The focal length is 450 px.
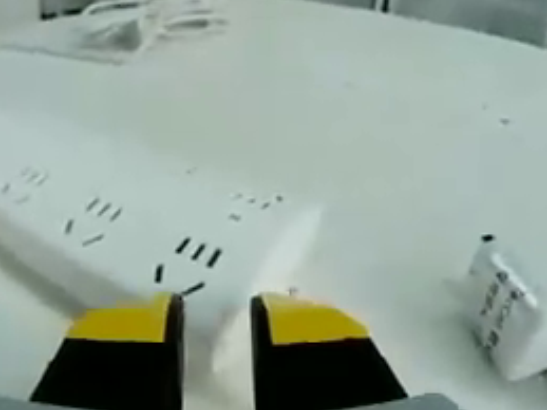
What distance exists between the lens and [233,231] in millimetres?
166

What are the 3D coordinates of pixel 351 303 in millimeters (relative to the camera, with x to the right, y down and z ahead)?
(33, 42, 183)

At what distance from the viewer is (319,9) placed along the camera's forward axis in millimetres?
897

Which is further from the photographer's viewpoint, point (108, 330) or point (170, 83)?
point (170, 83)

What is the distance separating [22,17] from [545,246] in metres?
2.259

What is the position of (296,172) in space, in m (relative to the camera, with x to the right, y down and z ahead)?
(0.014, -0.020, 0.274)

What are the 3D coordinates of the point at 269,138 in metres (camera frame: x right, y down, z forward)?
(-0.003, -0.047, 0.312)

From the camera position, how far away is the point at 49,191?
0.588 feet

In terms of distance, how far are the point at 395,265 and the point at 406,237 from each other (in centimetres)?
2.4

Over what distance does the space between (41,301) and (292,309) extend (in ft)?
0.365

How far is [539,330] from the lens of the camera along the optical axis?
12.8cm

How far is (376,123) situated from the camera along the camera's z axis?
35.3 centimetres

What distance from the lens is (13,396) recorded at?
12.2 centimetres

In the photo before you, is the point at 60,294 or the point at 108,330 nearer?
the point at 108,330

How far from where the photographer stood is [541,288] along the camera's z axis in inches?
5.36

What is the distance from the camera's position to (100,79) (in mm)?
396

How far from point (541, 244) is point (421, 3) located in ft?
3.355

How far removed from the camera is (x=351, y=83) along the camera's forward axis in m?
0.442

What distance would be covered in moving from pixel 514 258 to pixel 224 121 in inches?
9.28

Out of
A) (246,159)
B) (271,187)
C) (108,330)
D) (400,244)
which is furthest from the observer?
(246,159)

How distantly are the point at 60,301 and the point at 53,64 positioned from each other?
0.357 meters

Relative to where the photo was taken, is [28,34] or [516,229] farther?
[28,34]

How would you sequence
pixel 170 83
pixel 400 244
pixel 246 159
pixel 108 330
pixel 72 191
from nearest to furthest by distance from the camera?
pixel 108 330 → pixel 72 191 → pixel 400 244 → pixel 246 159 → pixel 170 83
